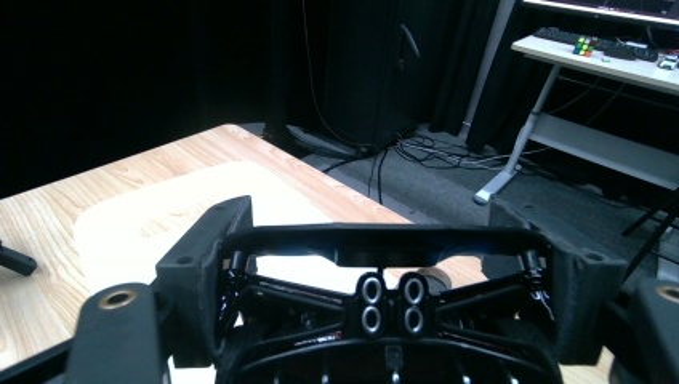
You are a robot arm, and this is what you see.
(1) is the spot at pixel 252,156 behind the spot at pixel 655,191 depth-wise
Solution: no
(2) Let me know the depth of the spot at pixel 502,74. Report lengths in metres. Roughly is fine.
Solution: 1.7 m
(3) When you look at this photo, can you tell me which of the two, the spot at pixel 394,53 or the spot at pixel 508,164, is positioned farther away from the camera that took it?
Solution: the spot at pixel 508,164
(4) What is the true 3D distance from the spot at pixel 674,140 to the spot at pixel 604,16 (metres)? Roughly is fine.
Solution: 0.6 m
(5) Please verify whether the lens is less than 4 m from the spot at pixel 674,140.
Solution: yes
